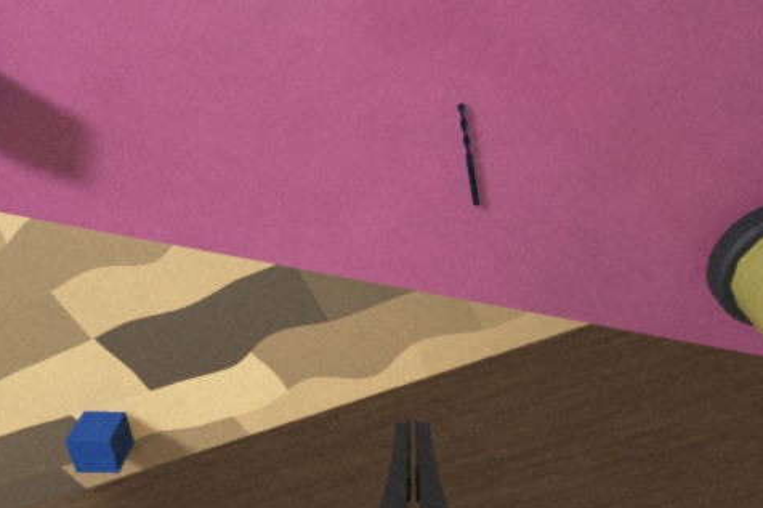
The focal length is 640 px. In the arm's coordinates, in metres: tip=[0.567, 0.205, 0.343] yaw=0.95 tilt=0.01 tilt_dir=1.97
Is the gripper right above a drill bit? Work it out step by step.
Drill bit: pixel (468, 156)
Going straight down, the gripper lands at: (404, 110)
Offset right in the picture: about 0.040 m
Offset up in the picture: about -0.030 m
Picture right, in the arm's axes = (cos(yaw), sin(yaw)) = (cos(0.95), sin(0.95)) = (0.582, 0.813)
Picture up, in the arm's axes = (-sin(yaw), cos(yaw)) = (-0.813, 0.582)
Move = offset right * picture right + offset up * picture up = 0.040 * (0.582, 0.813) + (-0.030) * (-0.813, 0.582) = (0.048, 0.015) m
New position = tip + move = (0.567, 0.205) + (0.048, 0.015) = (0.615, 0.220) m
Distance to move = sqrt(0.048^2 + 0.015^2) = 0.050 m
Lined up (within 0.02 m)? 0.050 >= 0.02, so no
